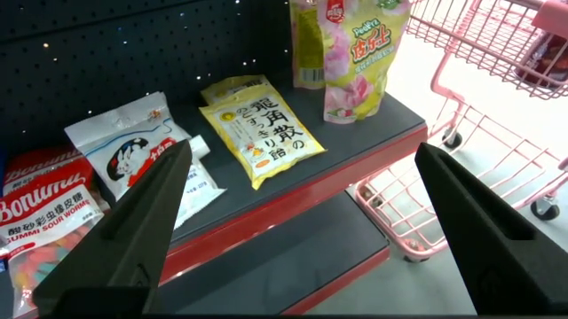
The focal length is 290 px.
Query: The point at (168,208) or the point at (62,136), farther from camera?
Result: The point at (62,136) lies farther out.
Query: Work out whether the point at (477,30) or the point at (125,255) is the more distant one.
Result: Farther: the point at (477,30)
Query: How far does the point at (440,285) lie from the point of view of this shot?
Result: 32.5 inches or so.
